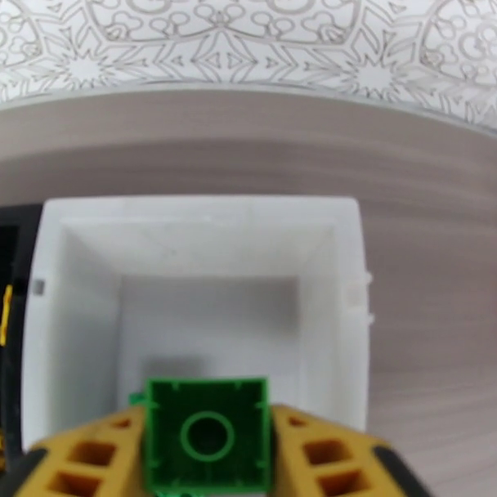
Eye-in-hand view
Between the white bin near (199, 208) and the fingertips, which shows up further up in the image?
In the image, the white bin near (199, 208) appears further up.
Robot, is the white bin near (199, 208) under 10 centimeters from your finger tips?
yes
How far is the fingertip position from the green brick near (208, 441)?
It's 0.3 inches.
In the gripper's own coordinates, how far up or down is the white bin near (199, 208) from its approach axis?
Move 1.7 inches up.
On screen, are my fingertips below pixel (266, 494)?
No.
